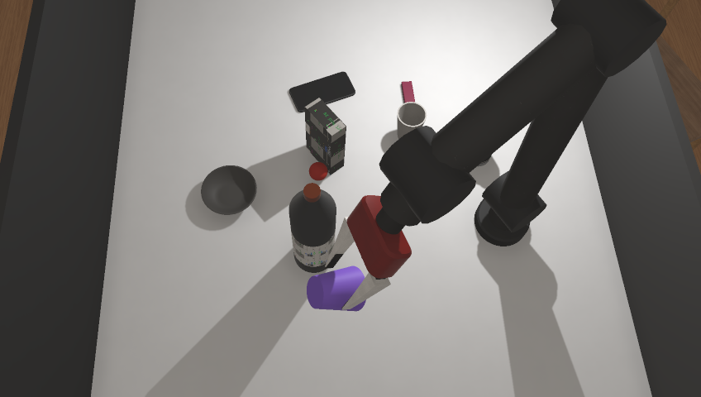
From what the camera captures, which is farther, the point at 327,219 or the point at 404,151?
the point at 327,219

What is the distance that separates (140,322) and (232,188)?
34.8cm

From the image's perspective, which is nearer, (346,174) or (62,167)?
(62,167)

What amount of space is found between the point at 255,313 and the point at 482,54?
2.864ft

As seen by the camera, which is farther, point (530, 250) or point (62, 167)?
point (530, 250)

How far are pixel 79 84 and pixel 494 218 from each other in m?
0.888

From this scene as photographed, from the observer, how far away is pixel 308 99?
1.534 metres

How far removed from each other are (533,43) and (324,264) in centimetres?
82.7

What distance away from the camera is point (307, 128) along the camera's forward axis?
4.580ft

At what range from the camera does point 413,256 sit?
4.523 ft

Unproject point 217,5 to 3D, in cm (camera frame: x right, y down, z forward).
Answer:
(-34.9, -50.8, 166.0)

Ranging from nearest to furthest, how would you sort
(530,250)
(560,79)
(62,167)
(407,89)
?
(560,79), (62,167), (530,250), (407,89)

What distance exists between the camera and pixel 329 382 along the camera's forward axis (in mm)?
1257

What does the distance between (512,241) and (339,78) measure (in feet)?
1.896

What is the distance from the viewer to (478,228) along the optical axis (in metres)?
1.397

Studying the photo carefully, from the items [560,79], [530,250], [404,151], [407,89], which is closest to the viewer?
[560,79]

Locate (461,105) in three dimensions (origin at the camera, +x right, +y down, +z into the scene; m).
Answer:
(0.274, -0.229, 1.555)

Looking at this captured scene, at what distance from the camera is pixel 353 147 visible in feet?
4.891

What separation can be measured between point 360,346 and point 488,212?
0.405 m

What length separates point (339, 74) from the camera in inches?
61.79

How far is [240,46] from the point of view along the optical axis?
1.605 m

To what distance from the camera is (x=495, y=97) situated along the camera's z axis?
794 millimetres

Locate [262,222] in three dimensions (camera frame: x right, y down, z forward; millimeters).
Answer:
(-195, 52, 1400)
